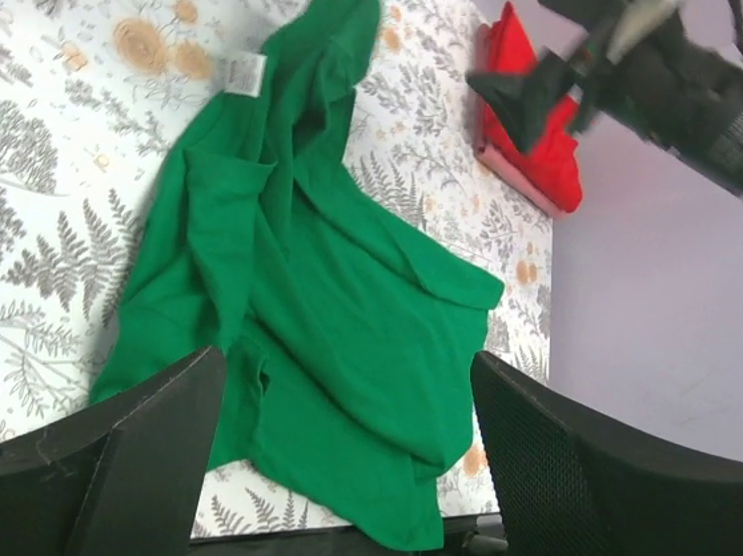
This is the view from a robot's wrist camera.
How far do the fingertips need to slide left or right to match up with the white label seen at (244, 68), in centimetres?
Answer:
Maybe 8.3 centimetres to the left.
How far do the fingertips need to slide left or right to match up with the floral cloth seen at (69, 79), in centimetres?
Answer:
Maybe 17.7 centimetres to the left.
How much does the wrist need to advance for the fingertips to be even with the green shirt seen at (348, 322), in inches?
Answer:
About 8.7 inches, forward only.
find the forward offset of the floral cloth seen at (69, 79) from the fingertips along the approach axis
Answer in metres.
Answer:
About 0.236 metres.
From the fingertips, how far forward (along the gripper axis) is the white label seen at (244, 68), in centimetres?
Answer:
32.6 centimetres in the pointing direction.
